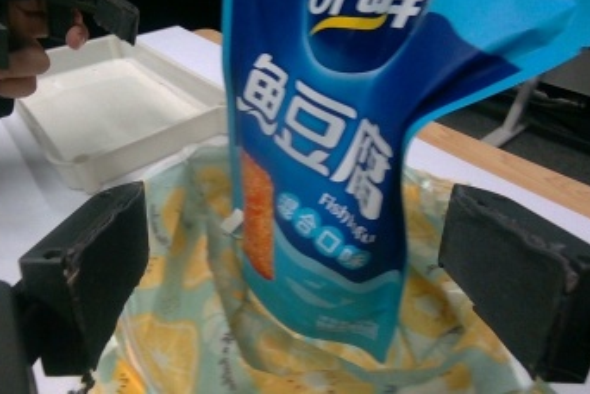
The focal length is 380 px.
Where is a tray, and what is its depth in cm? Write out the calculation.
Pixel: (118, 108)
Endpoints: (36, 137), (187, 69)
Span in pixels = √((187 − 36)² + (137 − 69)²) = 166 px
Real span ≈ 20.4 cm
Depth = focal length × real span / span in pixels = 380 × 20.4 / 166 = 46.7 cm
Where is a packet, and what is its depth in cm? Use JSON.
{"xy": [359, 57], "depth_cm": 16.4}
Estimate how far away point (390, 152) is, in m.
0.139
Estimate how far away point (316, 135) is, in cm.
18.3
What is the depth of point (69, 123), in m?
0.466
